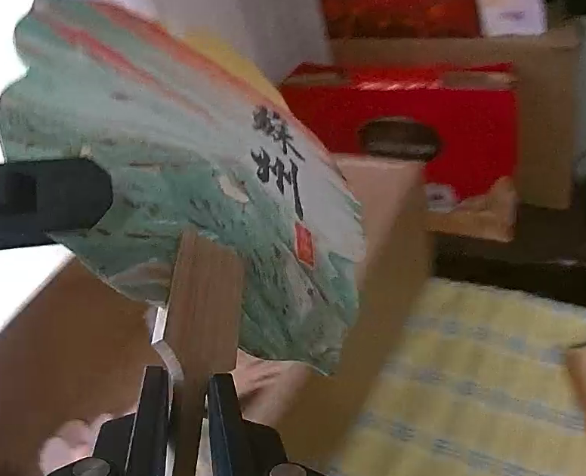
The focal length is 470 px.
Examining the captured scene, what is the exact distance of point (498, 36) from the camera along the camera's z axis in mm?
558

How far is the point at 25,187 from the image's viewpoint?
0.309 feet

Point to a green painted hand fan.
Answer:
(198, 183)

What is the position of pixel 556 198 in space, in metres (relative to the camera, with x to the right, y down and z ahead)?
(0.422, -0.064, 0.647)

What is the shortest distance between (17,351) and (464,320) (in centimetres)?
35.5

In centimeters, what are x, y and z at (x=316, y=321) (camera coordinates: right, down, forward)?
(0.8, 2.8, 15.3)

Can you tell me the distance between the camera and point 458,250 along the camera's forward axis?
658 mm

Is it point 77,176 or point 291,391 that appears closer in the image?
point 77,176

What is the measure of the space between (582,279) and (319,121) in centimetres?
44.6

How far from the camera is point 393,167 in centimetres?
33.0

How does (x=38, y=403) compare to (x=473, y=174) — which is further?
(x=473, y=174)

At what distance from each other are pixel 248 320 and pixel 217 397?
0.038m

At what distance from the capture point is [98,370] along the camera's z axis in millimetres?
382

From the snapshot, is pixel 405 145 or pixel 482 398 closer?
pixel 482 398

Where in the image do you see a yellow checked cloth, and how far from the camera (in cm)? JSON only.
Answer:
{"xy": [500, 402], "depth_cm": 29.0}

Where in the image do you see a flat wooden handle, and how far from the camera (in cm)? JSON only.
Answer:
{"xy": [190, 364], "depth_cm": 11.7}

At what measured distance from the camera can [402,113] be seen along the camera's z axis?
0.571 metres

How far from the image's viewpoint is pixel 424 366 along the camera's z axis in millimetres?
326

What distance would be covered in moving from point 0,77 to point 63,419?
0.310m

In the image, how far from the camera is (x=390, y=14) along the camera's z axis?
1.928 ft
